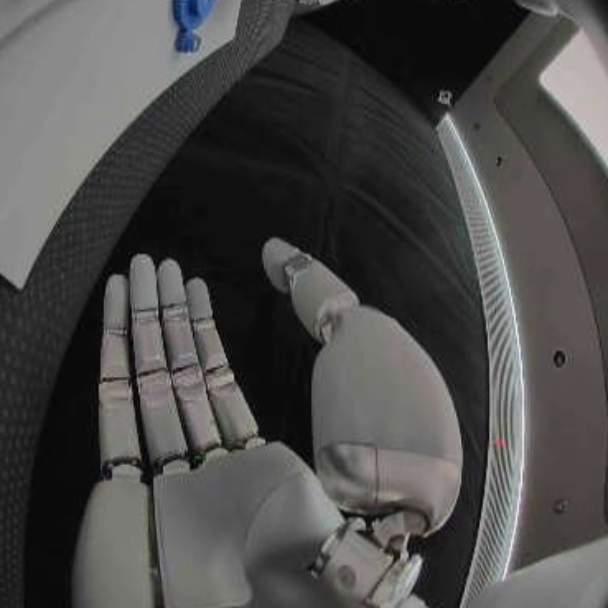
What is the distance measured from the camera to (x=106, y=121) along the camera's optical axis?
0.106m

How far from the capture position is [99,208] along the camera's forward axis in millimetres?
145

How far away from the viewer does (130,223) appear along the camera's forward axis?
0.222m

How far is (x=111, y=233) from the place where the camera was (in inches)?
7.04

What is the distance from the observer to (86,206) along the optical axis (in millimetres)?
126

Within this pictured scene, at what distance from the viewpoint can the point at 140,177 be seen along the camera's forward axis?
0.198 meters

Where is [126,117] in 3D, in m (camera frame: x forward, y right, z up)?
(0.129, -0.150, 0.139)

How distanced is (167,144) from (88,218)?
14.4 centimetres

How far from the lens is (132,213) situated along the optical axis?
0.211 meters

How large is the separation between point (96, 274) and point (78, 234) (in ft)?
0.189

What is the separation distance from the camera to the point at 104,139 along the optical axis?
11.3 cm

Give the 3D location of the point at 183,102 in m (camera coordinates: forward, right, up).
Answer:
(0.220, -0.148, 0.219)

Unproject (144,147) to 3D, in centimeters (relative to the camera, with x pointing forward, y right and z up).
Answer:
(18.0, -17.0, 14.4)

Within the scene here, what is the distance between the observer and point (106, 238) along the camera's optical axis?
172 mm
